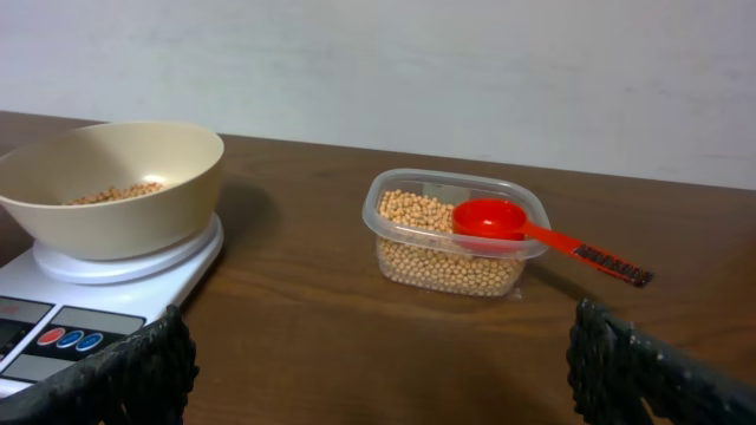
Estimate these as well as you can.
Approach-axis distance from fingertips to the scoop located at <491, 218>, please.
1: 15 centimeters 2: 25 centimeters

2: 25 centimeters

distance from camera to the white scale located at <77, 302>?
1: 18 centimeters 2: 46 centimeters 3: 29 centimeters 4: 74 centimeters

3: 29 centimeters

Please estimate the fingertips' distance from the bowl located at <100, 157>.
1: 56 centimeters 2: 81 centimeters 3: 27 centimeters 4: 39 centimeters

4: 39 centimeters

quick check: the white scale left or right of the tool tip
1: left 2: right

1: left

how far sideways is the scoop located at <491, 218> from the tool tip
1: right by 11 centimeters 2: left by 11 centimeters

1: right by 11 centimeters

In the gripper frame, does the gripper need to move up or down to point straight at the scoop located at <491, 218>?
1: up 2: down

2: down

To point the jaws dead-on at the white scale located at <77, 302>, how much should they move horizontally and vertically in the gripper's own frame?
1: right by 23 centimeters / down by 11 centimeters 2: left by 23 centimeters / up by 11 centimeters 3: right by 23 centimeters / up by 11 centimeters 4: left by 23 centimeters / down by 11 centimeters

4: left by 23 centimeters / down by 11 centimeters

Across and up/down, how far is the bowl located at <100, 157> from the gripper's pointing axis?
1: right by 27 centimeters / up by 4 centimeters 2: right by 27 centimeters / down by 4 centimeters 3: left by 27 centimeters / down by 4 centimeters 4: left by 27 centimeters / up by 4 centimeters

3: left by 27 centimeters / down by 4 centimeters

